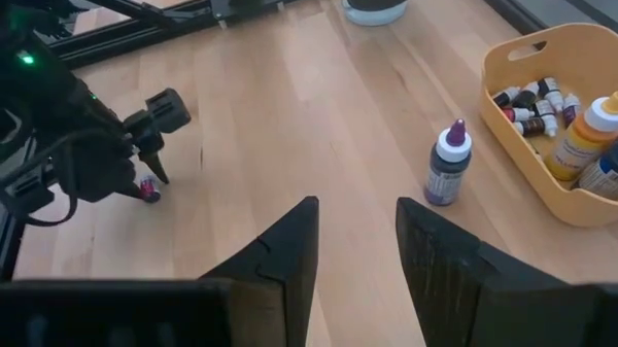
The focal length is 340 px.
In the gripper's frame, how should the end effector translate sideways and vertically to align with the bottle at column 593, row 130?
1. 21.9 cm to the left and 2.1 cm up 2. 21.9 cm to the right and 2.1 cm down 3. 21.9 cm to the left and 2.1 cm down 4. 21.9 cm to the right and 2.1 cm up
2. 21.9 cm to the right and 2.1 cm down
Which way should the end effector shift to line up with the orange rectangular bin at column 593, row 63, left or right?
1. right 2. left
1. right
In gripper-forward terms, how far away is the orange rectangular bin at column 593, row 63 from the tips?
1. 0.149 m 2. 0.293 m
2. 0.293 m
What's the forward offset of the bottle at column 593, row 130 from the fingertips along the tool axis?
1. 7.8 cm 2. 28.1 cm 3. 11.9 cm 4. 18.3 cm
4. 18.3 cm
